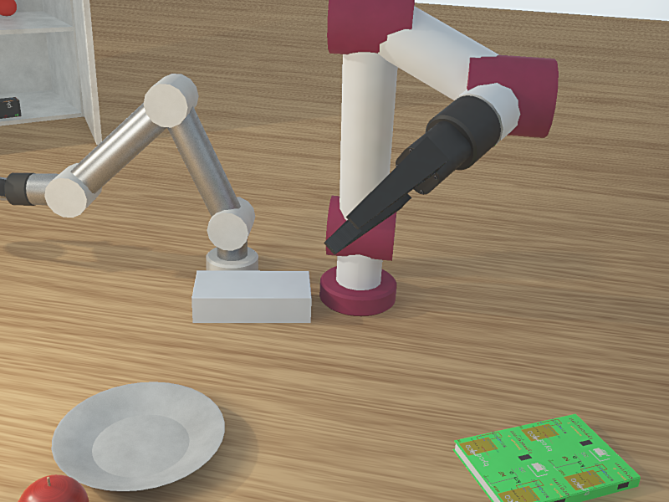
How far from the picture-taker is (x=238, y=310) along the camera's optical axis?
1138 millimetres

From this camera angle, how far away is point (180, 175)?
5.676ft

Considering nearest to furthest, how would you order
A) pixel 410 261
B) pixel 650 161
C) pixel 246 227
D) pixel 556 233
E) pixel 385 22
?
pixel 385 22
pixel 246 227
pixel 410 261
pixel 556 233
pixel 650 161

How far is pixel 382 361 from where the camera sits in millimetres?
1072

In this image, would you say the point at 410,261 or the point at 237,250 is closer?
the point at 237,250

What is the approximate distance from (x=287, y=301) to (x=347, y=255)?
12.0 cm

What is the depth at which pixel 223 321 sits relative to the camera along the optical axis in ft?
3.75

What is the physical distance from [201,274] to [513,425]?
535 mm

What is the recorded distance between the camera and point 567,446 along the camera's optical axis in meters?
0.90

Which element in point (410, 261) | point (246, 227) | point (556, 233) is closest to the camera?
point (246, 227)

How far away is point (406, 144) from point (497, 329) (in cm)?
96.0

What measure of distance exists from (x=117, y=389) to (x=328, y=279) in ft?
1.32

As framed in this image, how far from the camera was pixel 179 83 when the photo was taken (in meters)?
1.15

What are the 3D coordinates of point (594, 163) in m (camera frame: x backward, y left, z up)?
(-1.955, -0.682, 0.229)

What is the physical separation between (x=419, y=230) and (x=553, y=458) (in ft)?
2.27

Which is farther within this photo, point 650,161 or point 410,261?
point 650,161

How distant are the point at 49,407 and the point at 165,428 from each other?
15.8 centimetres

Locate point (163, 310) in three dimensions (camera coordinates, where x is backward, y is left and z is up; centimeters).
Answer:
(-117.1, 26.8, -9.4)

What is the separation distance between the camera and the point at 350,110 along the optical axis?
3.318 feet

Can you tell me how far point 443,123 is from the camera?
83.8 centimetres

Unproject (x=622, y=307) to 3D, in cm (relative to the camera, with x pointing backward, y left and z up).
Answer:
(-125.0, -48.2, -9.4)

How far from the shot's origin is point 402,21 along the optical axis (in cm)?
90.4

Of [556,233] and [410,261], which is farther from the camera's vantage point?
[556,233]
